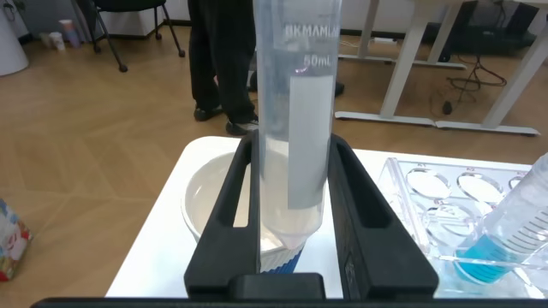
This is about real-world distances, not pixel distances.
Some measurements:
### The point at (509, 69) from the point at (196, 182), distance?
~312.4 cm

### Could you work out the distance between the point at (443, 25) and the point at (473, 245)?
~255.9 cm

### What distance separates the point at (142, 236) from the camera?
~22.9 cm

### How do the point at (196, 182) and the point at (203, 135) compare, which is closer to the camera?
the point at (196, 182)

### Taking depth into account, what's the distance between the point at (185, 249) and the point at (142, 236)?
~3.9 cm

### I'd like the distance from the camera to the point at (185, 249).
~22.2 cm

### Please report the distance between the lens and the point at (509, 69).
~234.8 cm

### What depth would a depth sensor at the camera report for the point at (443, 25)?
~214.8 cm

